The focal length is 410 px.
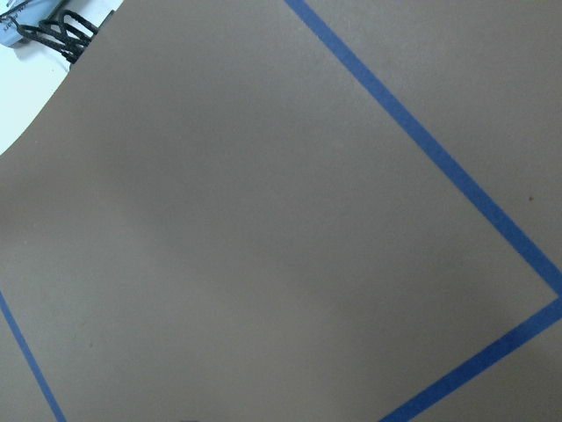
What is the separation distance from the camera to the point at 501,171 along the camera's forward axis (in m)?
0.263

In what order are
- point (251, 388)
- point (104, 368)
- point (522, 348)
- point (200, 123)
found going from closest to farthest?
point (522, 348), point (251, 388), point (200, 123), point (104, 368)

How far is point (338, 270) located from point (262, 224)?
0.230ft

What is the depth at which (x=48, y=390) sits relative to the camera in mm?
402

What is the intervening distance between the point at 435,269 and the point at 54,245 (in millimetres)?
359

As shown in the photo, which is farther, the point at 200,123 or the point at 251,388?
the point at 200,123

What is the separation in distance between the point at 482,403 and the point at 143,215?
0.301 metres

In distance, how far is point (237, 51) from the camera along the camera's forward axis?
0.338 m

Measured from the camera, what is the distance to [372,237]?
0.956 feet

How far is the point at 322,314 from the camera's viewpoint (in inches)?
11.91

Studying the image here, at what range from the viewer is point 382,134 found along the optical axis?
29.2cm

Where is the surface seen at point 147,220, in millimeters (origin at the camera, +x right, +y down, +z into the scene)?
(-121, 10, 366)

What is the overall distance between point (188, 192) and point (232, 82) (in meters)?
0.100

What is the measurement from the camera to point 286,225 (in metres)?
0.316

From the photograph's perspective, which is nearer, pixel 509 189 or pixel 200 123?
pixel 509 189

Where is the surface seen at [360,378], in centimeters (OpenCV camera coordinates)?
(5.7, 12.1, 29.1)

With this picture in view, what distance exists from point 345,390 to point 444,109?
0.211m

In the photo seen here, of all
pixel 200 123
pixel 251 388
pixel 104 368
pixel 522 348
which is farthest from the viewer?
pixel 104 368

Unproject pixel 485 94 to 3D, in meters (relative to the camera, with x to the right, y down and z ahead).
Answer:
(0.136, -0.076, 0.269)

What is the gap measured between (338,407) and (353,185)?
163 millimetres

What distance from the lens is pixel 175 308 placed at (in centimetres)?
35.1

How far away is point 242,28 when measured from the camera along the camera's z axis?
1.105ft
